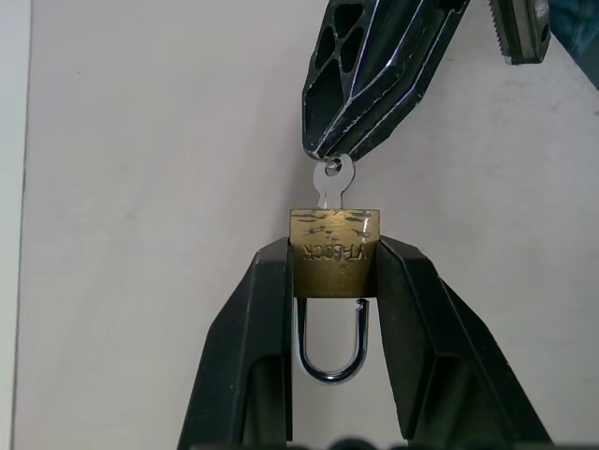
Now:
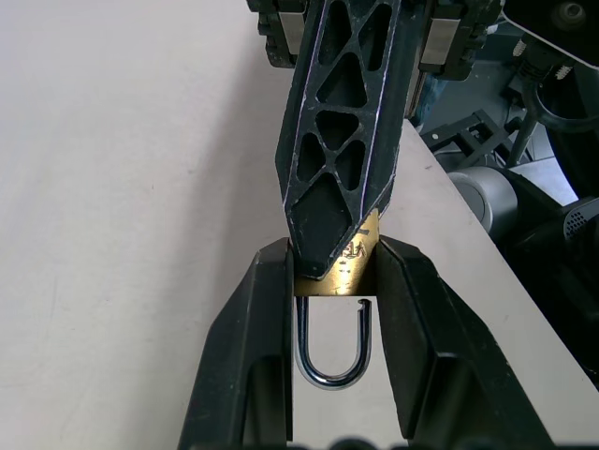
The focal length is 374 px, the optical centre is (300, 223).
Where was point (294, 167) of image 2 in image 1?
moved
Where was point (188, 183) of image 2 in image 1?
hidden
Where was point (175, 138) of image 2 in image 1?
hidden
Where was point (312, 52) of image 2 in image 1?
moved
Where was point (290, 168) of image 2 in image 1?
moved
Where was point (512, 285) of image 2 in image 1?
out of view
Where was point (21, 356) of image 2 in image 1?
[195, 280]
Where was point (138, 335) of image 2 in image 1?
hidden
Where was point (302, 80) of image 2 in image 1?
moved
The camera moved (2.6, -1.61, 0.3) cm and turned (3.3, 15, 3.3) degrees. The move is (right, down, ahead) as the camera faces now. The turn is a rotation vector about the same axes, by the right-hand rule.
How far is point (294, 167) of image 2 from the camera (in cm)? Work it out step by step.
In image 1: it moved, so can't triangulate
Depth ≈ 8.7 cm
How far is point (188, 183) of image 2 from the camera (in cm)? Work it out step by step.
In image 1: hidden, so can't triangulate
Depth ≈ 21.4 cm
